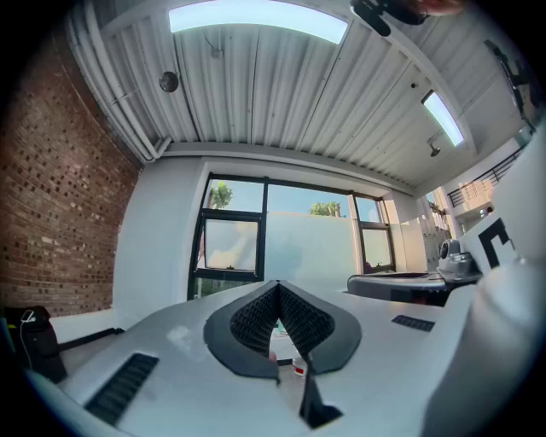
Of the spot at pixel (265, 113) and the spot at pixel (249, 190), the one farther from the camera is the spot at pixel (249, 190).
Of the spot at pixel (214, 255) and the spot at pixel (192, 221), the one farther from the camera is the spot at pixel (214, 255).
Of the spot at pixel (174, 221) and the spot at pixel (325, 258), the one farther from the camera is the spot at pixel (325, 258).
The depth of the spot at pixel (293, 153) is 1.82 metres.
